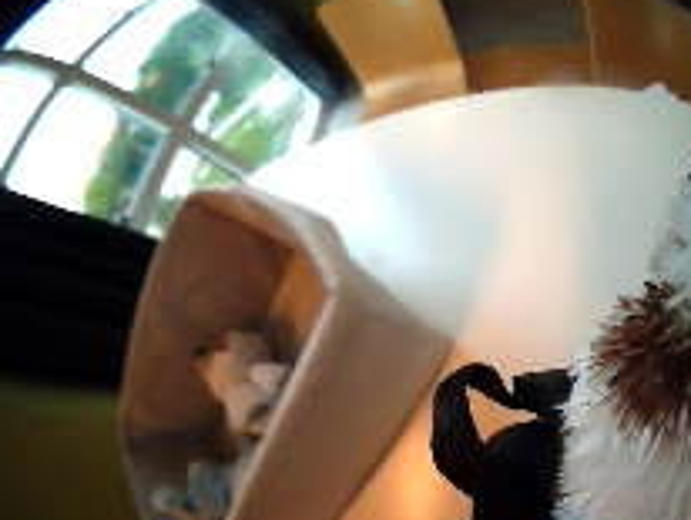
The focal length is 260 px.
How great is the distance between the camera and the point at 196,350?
27.8 cm

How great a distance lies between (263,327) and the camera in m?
0.33

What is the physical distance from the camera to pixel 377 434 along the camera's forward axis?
169 millimetres

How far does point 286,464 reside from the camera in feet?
0.38

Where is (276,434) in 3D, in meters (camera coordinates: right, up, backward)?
(-0.033, -0.083, -0.105)

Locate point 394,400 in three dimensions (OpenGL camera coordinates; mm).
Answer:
(35, -100, -166)

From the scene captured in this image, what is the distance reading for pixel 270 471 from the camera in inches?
4.25

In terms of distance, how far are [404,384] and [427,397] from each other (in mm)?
73

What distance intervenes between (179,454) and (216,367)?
0.616ft

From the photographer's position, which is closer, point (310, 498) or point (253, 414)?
point (310, 498)

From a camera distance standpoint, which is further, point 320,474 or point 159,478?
point 159,478

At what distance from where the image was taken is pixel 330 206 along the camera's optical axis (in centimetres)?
33.1

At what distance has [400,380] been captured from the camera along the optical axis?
6.38 inches

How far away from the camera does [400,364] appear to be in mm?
154

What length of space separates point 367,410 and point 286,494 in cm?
7.9

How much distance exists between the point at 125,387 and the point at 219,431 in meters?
0.16

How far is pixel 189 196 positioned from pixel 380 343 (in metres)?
0.22

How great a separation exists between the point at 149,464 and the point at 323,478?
28.5 cm

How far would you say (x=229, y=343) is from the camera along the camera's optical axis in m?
0.26

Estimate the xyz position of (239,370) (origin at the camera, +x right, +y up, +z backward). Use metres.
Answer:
(-0.106, -0.109, -0.233)

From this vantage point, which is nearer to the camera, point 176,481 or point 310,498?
point 310,498
